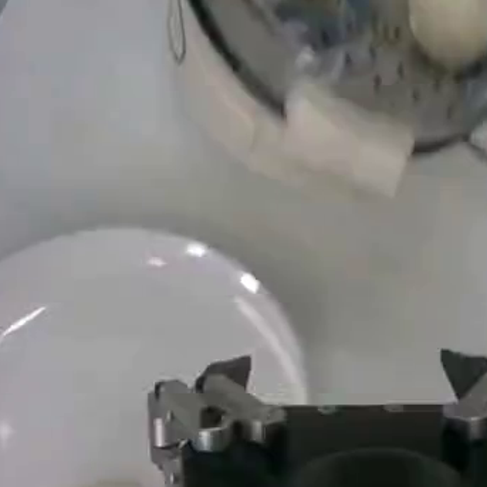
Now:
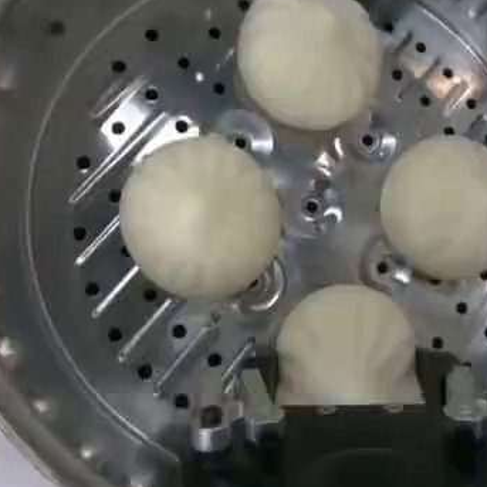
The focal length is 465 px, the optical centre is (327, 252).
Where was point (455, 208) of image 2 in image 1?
out of view
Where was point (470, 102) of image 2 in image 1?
out of view
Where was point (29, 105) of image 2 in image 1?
out of view
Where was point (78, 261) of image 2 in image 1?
out of view
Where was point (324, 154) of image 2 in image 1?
out of view
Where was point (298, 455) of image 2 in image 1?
on the gripper
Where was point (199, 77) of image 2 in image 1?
out of view
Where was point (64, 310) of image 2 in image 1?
out of view
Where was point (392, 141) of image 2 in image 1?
out of view
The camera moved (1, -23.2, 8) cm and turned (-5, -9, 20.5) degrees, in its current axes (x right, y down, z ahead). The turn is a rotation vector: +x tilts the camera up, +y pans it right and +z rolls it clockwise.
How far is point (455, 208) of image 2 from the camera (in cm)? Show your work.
In image 1: out of view, so can't triangulate
Estimated depth ≈ 21.9 cm
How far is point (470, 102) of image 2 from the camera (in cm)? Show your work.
In image 1: out of view, so can't triangulate
Estimated depth ≈ 27.4 cm
